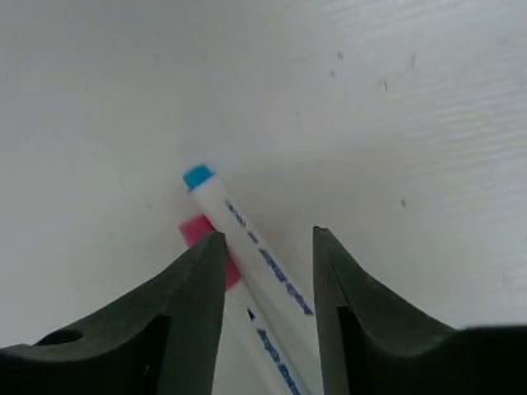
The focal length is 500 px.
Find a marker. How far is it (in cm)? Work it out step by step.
Location: (253, 255)
Endpoints: (244, 272), (272, 251)
Span in pixels = √((272 − 244)² + (272 − 251)²) = 35 px
Real span ≈ 1.4 cm
Distance = focal length × real span / span in pixels = 500 × 1.4 / 35 = 20.0 cm
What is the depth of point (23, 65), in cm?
20.2
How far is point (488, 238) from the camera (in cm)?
18.8
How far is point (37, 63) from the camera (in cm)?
20.1
